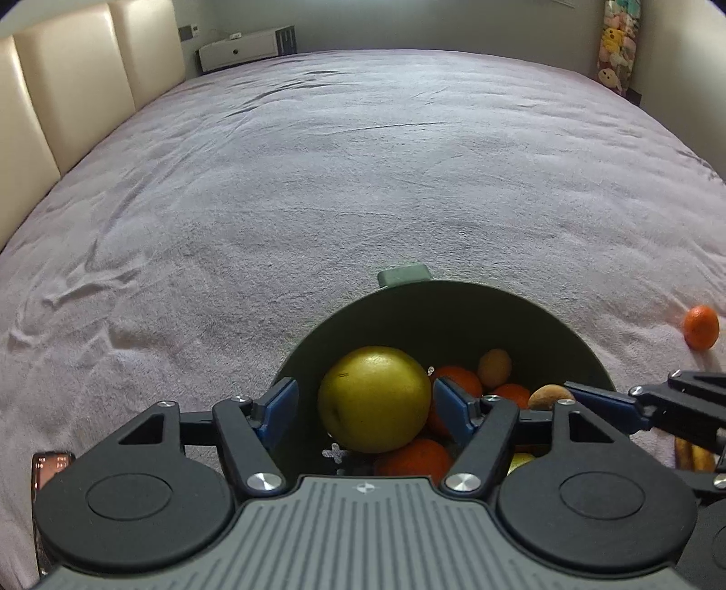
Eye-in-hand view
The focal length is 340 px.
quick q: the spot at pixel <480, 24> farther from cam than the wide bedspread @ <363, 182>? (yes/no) yes
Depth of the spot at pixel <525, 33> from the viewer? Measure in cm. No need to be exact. 142
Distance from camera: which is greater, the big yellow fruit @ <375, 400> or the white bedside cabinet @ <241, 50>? white bedside cabinet
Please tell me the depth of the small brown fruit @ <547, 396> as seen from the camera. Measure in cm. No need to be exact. 14
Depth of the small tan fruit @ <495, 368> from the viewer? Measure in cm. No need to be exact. 21
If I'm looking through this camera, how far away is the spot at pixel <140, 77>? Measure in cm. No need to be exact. 87
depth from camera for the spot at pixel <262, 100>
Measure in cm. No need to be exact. 71
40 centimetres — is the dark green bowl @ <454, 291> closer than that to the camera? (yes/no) yes
